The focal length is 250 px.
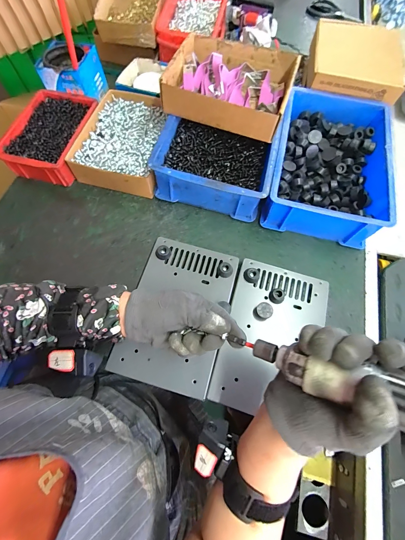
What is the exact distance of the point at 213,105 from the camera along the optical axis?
42.5 centimetres

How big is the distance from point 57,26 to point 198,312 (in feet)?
2.682

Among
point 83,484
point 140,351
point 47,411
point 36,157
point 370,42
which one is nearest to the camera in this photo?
point 83,484

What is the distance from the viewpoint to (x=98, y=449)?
0.227 meters

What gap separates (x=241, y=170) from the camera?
1.584 ft

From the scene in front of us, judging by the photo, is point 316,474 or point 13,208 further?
point 13,208

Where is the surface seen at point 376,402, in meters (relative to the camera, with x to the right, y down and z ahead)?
(0.115, 0.088, 0.167)

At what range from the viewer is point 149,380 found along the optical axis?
1.177 feet

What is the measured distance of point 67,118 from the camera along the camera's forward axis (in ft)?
1.694

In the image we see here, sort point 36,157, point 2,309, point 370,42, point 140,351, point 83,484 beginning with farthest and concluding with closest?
point 370,42
point 36,157
point 140,351
point 2,309
point 83,484

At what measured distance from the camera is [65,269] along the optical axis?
43.7cm

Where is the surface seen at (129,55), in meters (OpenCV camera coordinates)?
(-0.185, -0.546, 0.644)

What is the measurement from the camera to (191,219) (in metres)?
0.483

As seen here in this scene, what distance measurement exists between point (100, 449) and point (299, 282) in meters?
0.354

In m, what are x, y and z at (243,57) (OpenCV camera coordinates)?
(0.081, -0.421, 0.501)

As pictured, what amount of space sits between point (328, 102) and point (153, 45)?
0.416m

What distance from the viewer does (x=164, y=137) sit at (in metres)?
0.450

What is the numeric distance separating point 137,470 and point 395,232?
578 millimetres

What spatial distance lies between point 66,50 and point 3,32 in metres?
0.197

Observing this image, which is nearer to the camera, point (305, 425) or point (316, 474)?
point (305, 425)

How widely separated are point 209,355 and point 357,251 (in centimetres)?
33.4

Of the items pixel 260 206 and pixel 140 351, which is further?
pixel 260 206

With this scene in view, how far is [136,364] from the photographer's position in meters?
0.366
